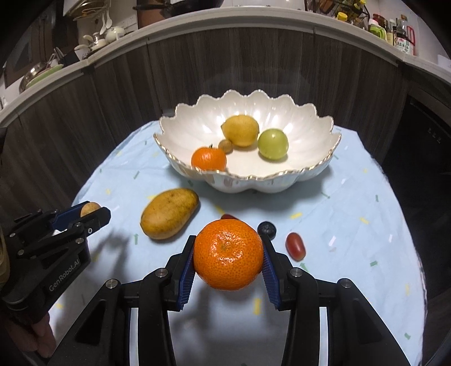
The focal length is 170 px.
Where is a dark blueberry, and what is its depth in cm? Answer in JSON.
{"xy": [267, 228], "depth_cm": 17.9}
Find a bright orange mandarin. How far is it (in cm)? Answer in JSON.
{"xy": [227, 247], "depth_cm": 9.1}
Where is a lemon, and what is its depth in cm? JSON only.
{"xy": [241, 130], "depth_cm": 25.8}
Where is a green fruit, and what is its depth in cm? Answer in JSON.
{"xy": [273, 141], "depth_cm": 24.2}
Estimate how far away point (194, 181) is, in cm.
25.0
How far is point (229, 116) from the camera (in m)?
0.345
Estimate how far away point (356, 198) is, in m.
0.204
